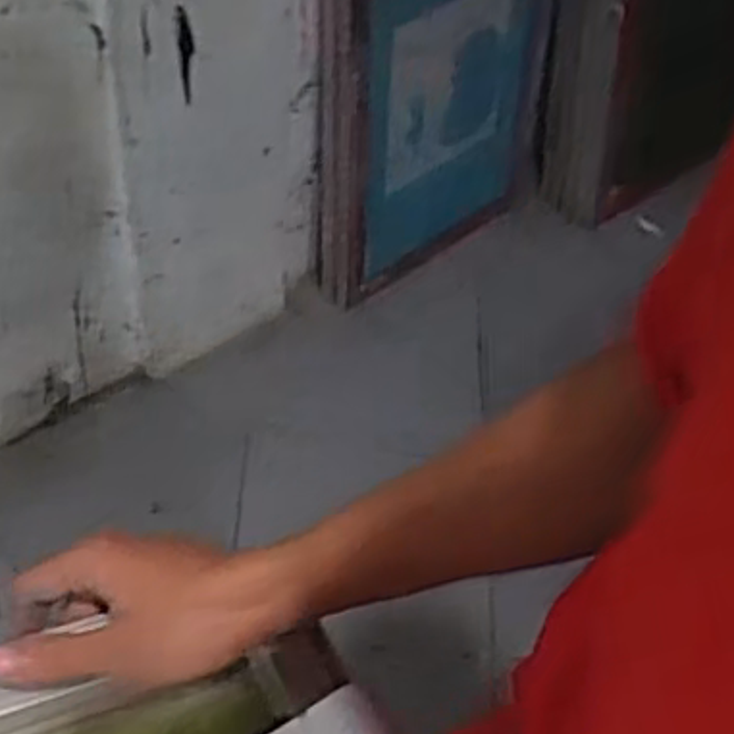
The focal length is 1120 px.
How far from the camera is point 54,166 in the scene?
1523 millimetres

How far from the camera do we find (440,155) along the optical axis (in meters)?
1.95

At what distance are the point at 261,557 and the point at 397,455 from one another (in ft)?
5.19

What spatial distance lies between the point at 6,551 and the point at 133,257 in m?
0.60

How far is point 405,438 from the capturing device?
82.53 inches

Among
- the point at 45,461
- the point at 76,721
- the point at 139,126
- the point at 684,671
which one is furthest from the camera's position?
the point at 45,461

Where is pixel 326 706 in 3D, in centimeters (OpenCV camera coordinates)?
(-1.8, 15.3, 49.6)

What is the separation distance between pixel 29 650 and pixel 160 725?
84 mm

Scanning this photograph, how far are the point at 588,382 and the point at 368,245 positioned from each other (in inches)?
57.45

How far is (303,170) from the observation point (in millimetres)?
1829

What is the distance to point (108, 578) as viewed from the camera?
19.73 inches

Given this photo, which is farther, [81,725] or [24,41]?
[24,41]

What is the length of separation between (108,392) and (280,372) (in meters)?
0.32

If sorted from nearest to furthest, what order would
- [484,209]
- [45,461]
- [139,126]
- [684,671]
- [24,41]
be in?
[684,671] → [24,41] → [139,126] → [45,461] → [484,209]

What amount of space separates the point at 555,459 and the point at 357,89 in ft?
4.41

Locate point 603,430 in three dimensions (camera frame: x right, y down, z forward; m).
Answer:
(0.107, 0.029, 0.514)

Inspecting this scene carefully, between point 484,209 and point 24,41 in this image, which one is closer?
point 24,41

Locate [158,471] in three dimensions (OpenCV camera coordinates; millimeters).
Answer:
(-382, 191, 2024)

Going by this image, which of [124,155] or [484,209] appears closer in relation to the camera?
[124,155]

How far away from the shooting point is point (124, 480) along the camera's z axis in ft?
6.52

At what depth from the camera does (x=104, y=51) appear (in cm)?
144.0

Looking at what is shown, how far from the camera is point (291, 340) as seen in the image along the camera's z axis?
1999 mm

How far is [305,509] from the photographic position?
1.98m
